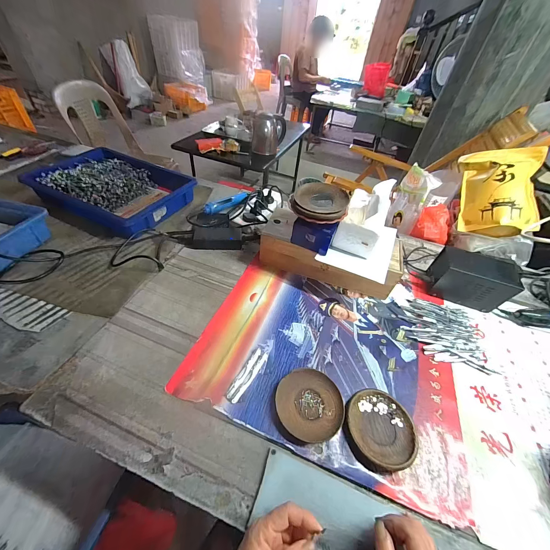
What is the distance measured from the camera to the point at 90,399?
0.408 meters

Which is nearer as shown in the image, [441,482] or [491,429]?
[441,482]

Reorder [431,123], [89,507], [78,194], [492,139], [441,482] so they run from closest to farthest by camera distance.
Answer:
1. [441,482]
2. [89,507]
3. [78,194]
4. [492,139]
5. [431,123]

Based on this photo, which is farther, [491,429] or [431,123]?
[431,123]

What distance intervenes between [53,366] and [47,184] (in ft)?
1.816

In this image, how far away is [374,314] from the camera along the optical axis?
59.4 cm

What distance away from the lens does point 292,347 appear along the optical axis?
514 mm

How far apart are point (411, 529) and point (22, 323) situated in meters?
0.703

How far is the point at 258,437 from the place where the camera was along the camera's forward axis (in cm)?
39.5

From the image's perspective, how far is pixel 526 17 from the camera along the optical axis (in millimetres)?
1024

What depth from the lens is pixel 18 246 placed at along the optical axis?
0.579 metres

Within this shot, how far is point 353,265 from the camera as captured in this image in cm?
56.4

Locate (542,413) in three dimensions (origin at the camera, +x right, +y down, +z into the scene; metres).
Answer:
(0.502, 0.261, 0.470)

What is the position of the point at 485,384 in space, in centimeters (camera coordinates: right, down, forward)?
(41.9, 21.7, 49.7)

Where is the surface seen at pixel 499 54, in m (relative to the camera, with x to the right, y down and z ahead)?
(1.004, -0.989, 1.119)

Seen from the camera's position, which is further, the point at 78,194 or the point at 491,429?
the point at 78,194

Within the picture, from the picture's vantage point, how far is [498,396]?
1.587ft

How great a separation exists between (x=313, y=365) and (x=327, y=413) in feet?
0.295

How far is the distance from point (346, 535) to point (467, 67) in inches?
72.27

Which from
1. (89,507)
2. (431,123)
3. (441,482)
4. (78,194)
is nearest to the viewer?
(441,482)

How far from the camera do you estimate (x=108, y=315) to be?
51.6cm

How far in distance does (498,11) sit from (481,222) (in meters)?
1.077

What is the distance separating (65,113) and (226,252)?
1179 mm
